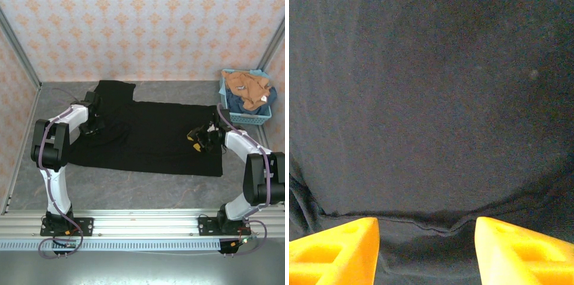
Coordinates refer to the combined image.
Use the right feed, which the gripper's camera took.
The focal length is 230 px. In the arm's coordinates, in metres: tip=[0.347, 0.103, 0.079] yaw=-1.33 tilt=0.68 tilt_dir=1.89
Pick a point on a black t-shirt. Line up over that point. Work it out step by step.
Black t-shirt: pixel (424, 119)
Spot straight below the gripper: (493, 160)
Error right in the picture ≈ -0.049 m
Error up in the picture ≈ 0.014 m
Picture right, in the arm's axes = (cos(yaw), sin(yaw)) = (cos(-1.33), sin(-1.33)) = (0.238, -0.971)
Picture up, in the arm's axes = (-sin(yaw), cos(yaw)) = (0.971, 0.238)
Move = error right × picture right + error up × picture up = -0.049 × (0.238, -0.971) + 0.014 × (0.971, 0.238) = (0.002, 0.051) m
Target = tip + move = (0.347, 0.103) + (0.002, 0.051) = (0.349, 0.154) m
Distance to move = √(0.002² + 0.051²) = 0.051 m
Lined up before moving (within 0.02 m)? 0.051 ≥ 0.02, so no
